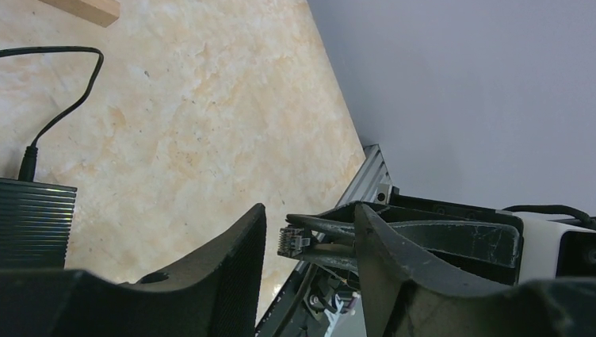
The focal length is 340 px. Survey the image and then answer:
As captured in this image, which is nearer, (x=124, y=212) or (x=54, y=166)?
(x=54, y=166)

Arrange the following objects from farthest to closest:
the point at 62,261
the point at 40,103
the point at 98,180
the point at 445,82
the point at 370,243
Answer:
1. the point at 445,82
2. the point at 98,180
3. the point at 40,103
4. the point at 62,261
5. the point at 370,243

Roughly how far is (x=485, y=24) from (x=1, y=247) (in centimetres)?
67.2

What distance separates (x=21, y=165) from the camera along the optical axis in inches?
9.86

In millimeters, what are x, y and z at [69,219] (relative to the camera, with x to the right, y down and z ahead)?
(-162, 36, 247)

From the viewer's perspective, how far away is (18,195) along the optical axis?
226 mm

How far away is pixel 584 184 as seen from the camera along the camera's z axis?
2.009 ft

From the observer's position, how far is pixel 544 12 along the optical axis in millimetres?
515

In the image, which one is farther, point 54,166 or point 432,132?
point 432,132

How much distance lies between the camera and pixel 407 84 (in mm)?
670

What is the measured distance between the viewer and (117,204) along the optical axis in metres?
0.301

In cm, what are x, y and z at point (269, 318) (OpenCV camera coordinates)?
(-3.4, 18.6, 42.5)

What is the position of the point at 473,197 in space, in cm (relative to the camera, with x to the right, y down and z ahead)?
(38.3, 6.4, 72.9)

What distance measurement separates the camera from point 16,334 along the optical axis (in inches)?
1.24

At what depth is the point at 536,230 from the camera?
178 millimetres

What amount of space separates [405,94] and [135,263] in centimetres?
57.2

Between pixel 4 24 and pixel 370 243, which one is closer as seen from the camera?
pixel 370 243

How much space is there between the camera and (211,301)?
6.4 cm

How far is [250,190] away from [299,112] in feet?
0.565

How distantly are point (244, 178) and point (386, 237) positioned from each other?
33.8 centimetres

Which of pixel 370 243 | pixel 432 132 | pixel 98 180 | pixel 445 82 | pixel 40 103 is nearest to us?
pixel 370 243

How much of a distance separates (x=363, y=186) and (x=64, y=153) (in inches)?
20.44

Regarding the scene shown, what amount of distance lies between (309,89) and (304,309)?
0.342 metres
